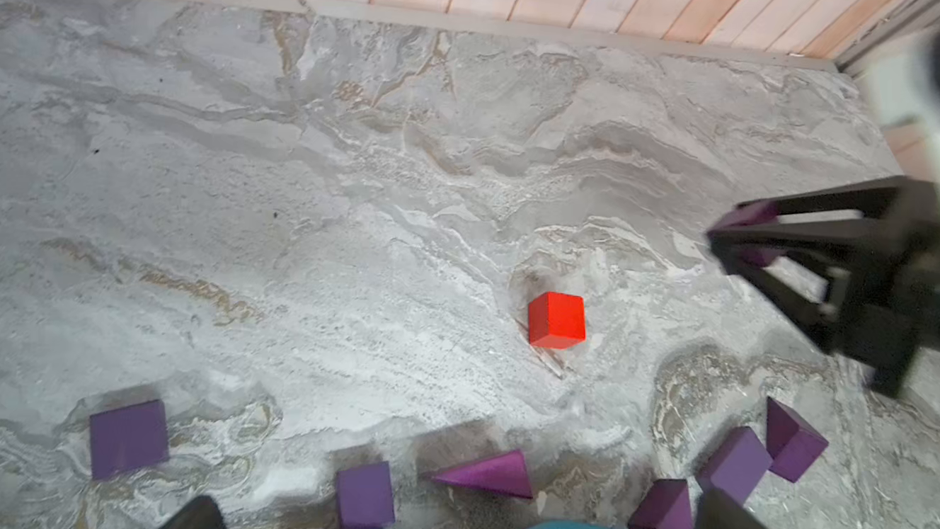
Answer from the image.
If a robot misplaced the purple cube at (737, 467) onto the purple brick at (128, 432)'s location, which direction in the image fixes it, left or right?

right

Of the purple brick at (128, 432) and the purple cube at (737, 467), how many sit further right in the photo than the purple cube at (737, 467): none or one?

none

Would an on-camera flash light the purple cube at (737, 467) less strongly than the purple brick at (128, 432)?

yes

